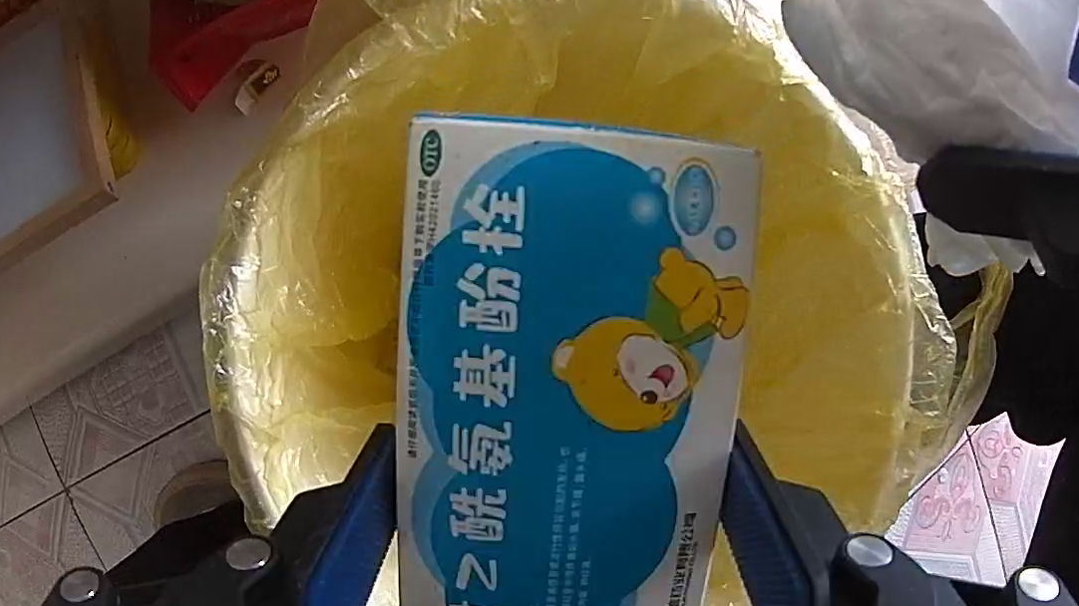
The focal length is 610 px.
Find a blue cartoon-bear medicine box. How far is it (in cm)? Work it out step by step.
Position in the image: (578, 265)
Opposite edges: (398, 392), (736, 413)
Size in pixels = √((736 - 398)² + (413 - 392)²) = 339 px
Actual size ≈ 5.8 cm
Depth = focal length × actual size / size in pixels = 610 × 5.8 / 339 = 10.4 cm
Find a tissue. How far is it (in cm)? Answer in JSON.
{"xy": [939, 18], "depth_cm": 6.8}
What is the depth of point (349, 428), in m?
0.219
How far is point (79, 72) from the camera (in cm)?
22.2
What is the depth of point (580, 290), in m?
0.098
